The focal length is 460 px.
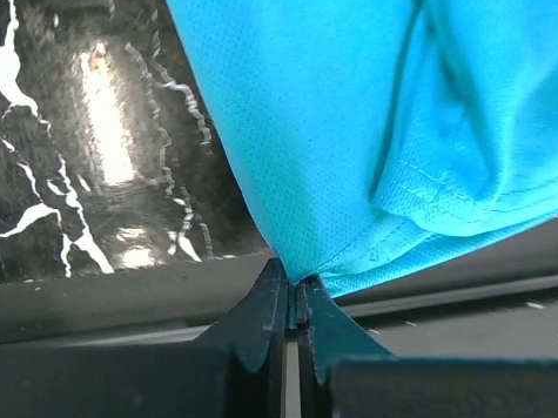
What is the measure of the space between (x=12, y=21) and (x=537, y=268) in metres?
0.231

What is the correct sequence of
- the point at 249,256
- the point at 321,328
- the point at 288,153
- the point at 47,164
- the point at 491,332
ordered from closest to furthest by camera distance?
the point at 321,328 → the point at 288,153 → the point at 47,164 → the point at 249,256 → the point at 491,332

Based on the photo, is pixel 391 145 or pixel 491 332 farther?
pixel 491 332

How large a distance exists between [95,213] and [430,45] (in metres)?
0.133

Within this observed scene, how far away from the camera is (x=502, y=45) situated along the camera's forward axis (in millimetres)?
146

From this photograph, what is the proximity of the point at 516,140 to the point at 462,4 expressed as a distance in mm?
51

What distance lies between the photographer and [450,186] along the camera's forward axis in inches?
6.14

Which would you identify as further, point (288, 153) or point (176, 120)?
point (176, 120)

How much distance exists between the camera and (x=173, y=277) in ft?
0.624

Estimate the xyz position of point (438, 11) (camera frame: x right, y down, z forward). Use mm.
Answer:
(51, -64, 145)

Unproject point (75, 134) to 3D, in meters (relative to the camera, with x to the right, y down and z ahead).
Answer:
(-0.071, -0.026, 0.164)

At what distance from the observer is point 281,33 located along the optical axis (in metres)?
0.140

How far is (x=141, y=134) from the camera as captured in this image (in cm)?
16.6

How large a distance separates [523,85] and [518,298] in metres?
0.105

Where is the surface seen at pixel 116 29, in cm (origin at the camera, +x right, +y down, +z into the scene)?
(-5.4, -5.9, 15.4)

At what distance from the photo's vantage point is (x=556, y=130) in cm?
16.1

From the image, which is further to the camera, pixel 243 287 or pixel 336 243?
pixel 243 287

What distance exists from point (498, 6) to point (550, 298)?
0.139m

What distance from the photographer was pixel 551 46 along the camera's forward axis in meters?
0.153

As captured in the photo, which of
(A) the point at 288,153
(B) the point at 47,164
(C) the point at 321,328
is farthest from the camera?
(B) the point at 47,164

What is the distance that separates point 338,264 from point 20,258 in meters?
0.120

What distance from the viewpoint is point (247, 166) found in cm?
14.2

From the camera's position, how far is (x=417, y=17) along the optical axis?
14.9 cm
